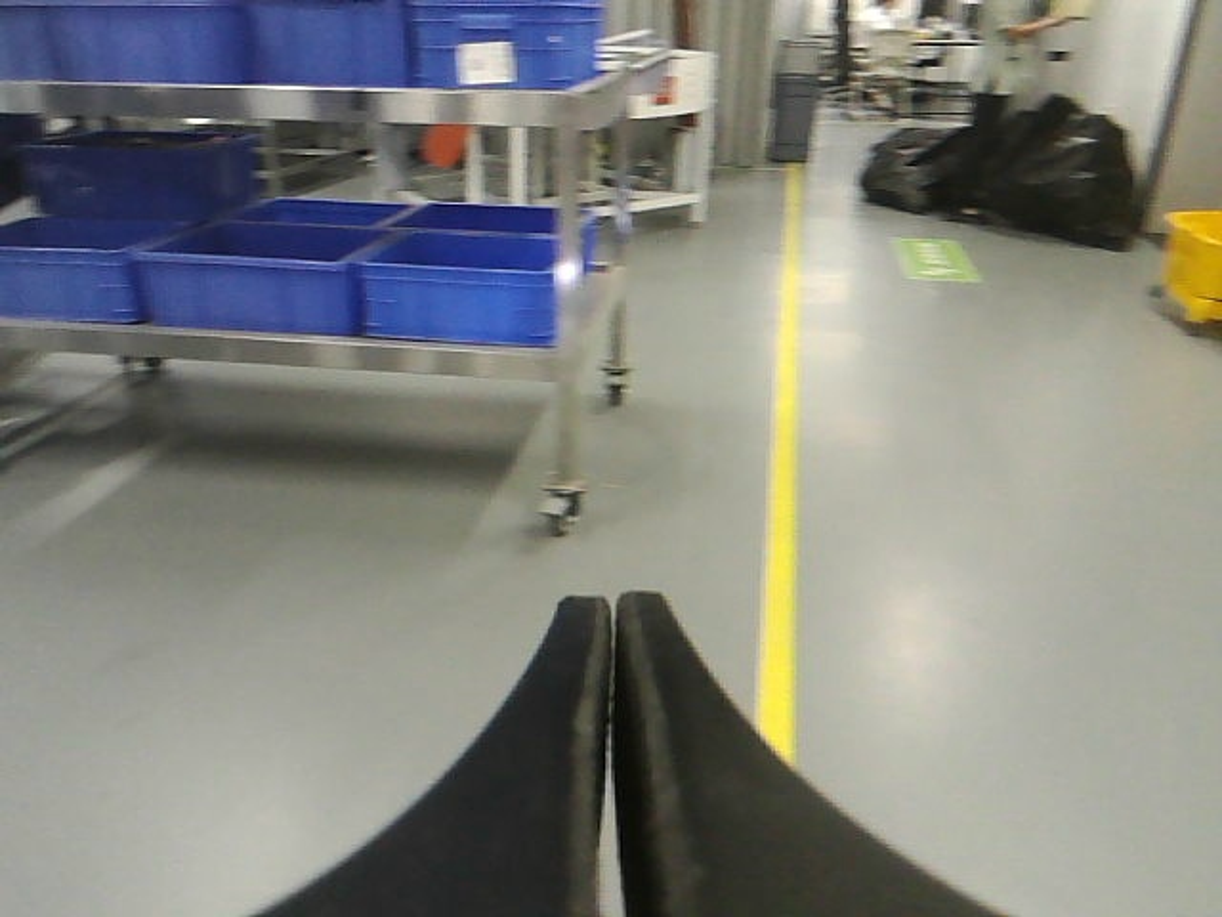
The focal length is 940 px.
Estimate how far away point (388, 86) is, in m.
1.89
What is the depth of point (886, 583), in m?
1.67
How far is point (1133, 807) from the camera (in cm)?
121.1
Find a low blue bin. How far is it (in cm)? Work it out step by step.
Pixel: (434, 285)
Opposite edges: (363, 283), (553, 292)
Apparent span = √((553 − 363)² + (292 − 283)²) = 190 px
Real span ≈ 41.1 cm
Distance from the camera = focal length × real span / apparent span = 940 × 41.1 / 190 = 203.3 cm
